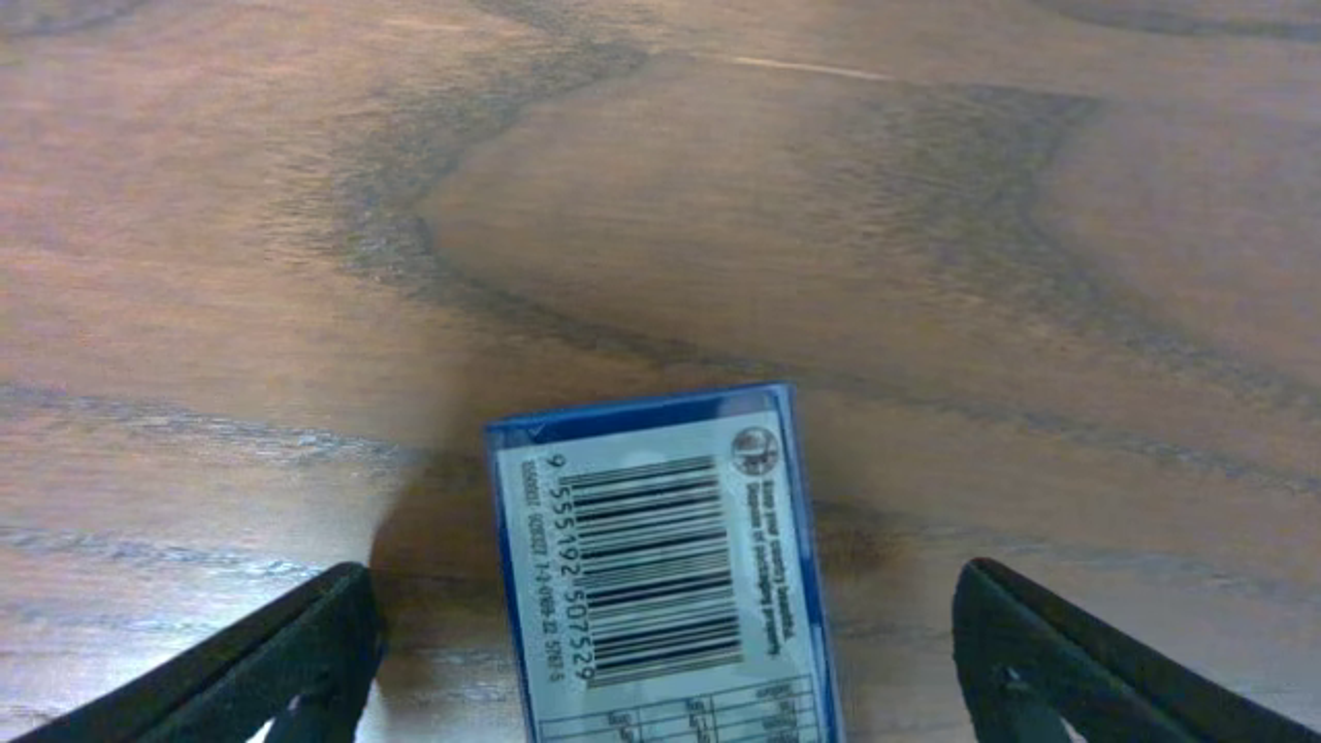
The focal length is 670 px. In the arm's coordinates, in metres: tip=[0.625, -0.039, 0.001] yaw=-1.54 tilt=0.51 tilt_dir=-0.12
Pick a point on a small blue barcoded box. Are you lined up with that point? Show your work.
Small blue barcoded box: at (663, 558)
Where the gripper would land: (652, 614)
Error right in the picture: about 0.000 m
Error up in the picture: about 0.011 m
Picture right, in the arm's axes = (cos(yaw), sin(yaw)) = (cos(-1.54), sin(-1.54)) = (0.031, -1.000)
Picture up, in the arm's axes = (-sin(yaw), cos(yaw)) = (1.000, 0.031)
Move = error right * picture right + error up * picture up = 0.000 * (0.031, -1.000) + 0.011 * (1.000, 0.031) = (0.011, 0.000) m
New position = tip + move = (0.625, -0.039) + (0.011, 0.000) = (0.636, -0.039) m
Distance to move = sqrt(0.011^2 + 0.000^2) = 0.011 m
Lined up (within 0.02 m)? 0.011 < 0.02, so yes
